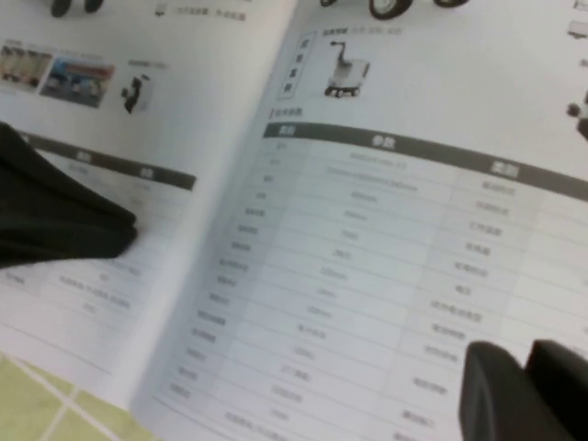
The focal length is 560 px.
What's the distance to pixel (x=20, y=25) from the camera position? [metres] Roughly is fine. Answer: 0.31 m.
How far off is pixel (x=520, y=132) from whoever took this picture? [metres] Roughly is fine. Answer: 0.21 m.
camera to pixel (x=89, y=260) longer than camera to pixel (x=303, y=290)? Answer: Yes.
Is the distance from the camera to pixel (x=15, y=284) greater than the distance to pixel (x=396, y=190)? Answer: Yes.
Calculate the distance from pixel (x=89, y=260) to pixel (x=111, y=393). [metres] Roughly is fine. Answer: 0.06 m.
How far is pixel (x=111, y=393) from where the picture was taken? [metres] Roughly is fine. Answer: 0.24 m.
